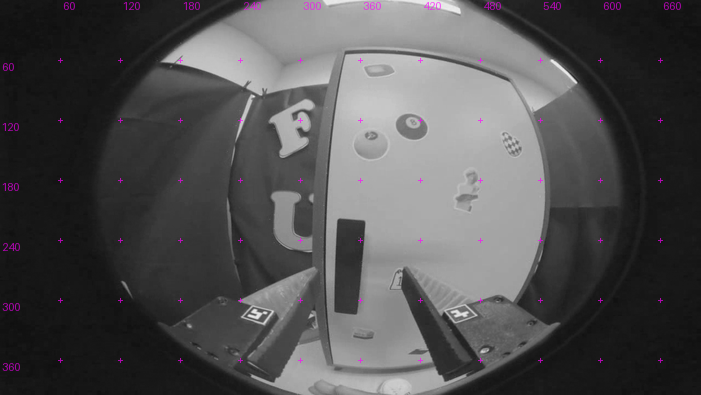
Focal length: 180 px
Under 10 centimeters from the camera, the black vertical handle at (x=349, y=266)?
nope
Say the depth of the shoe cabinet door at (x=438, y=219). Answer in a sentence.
Relative to the camera, the shoe cabinet door at (x=438, y=219) sits at a depth of 21 centimeters.
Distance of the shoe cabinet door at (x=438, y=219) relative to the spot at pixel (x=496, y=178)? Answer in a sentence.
The spot at pixel (x=496, y=178) and the shoe cabinet door at (x=438, y=219) are 12 centimeters apart.
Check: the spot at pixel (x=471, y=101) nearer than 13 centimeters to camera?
nope
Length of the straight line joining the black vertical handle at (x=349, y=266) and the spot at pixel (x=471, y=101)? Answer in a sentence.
The real-world distance between the black vertical handle at (x=349, y=266) and the spot at pixel (x=471, y=101) is approximately 35 centimeters.
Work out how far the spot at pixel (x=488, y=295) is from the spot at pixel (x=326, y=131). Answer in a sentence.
Measured point to point, the spot at pixel (x=488, y=295) and the spot at pixel (x=326, y=131) are 39 centimeters apart.
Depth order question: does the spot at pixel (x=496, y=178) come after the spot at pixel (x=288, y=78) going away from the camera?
nope
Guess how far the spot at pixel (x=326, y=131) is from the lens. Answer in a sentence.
The spot at pixel (x=326, y=131) appears at a camera distance of 24 centimeters.
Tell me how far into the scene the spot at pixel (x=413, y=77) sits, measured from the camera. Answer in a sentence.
The distance from the camera to the spot at pixel (x=413, y=77) is 21 centimeters.
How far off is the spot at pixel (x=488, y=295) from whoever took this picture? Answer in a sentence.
From where the picture was taken, the spot at pixel (x=488, y=295) is about 20 centimeters away.
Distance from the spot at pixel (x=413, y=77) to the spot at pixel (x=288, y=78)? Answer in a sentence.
The segment joining the spot at pixel (x=288, y=78) and the spot at pixel (x=413, y=77) has a length of 148 centimeters.
